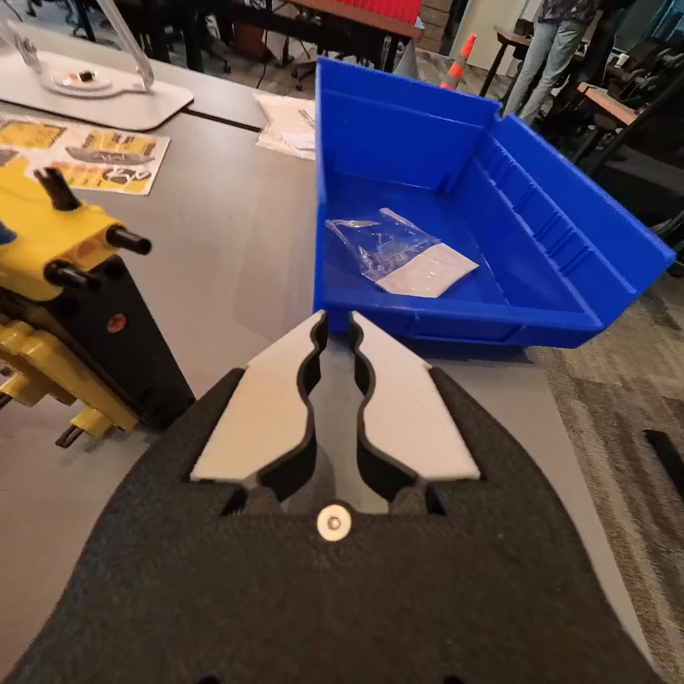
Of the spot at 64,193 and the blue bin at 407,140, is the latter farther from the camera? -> Yes.
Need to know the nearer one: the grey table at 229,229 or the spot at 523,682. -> The spot at 523,682.
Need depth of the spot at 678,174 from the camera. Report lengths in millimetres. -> Approx. 1267 mm.
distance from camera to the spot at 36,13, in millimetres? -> Approx. 2479 mm.
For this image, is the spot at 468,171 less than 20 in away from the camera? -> Yes.
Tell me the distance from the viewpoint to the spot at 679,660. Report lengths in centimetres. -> Approx. 72.8 cm.
